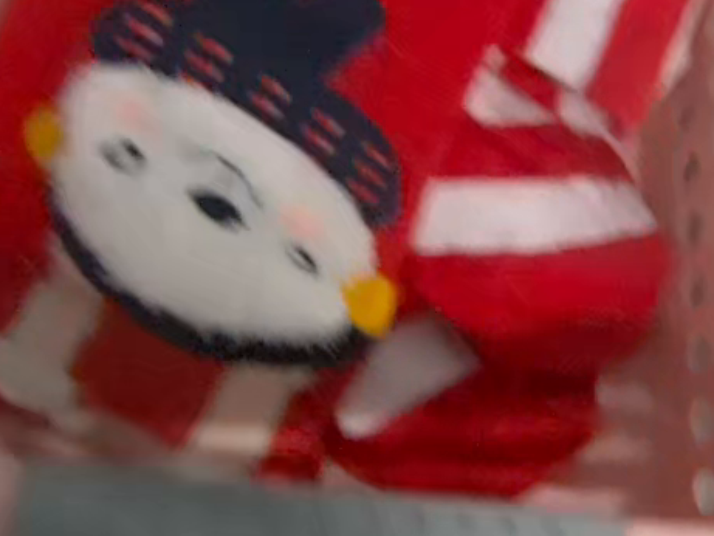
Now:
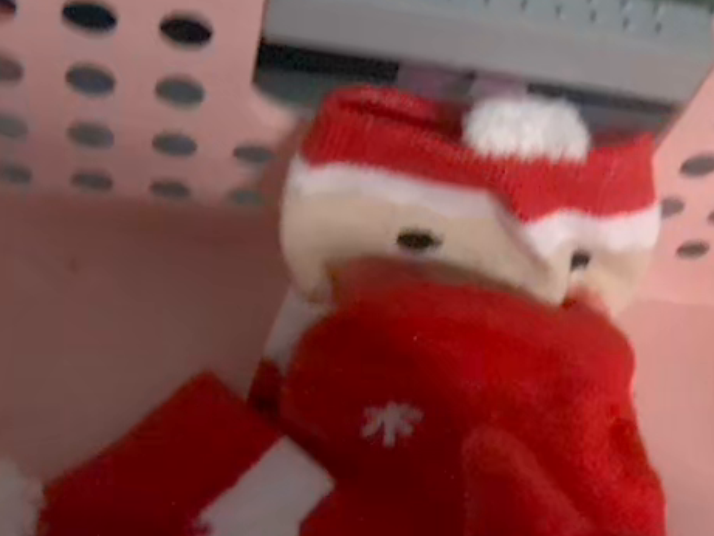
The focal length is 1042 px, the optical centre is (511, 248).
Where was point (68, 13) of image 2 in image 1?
out of view
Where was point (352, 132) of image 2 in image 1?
out of view
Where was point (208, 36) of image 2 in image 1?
out of view
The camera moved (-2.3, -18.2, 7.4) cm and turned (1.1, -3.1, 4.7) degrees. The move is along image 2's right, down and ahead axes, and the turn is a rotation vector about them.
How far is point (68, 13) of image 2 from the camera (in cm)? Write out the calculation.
In image 1: out of view, so can't triangulate
Depth by eye: about 17.6 cm
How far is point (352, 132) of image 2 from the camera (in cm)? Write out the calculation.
In image 1: out of view, so can't triangulate
Depth by eye: about 18.7 cm
